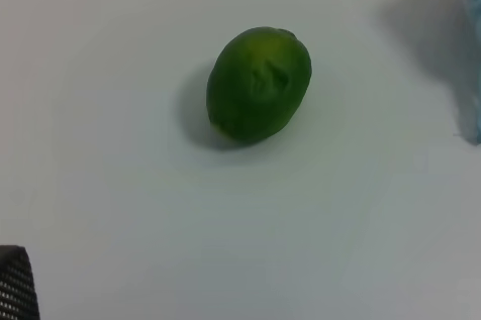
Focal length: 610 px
* **the green lemon at [259, 84] distance along gripper axis:** 18.1 centimeters
